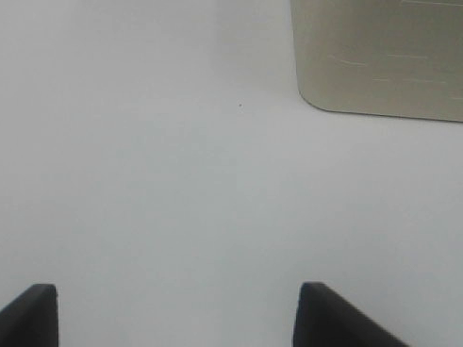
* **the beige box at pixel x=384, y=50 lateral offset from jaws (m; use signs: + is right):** 0.179
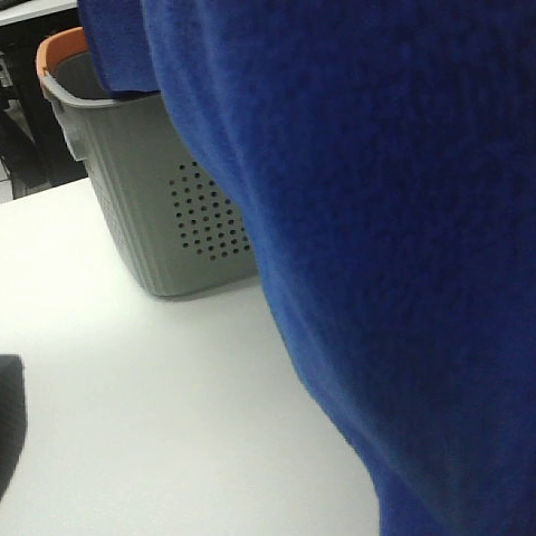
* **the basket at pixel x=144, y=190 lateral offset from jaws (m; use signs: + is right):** -0.038
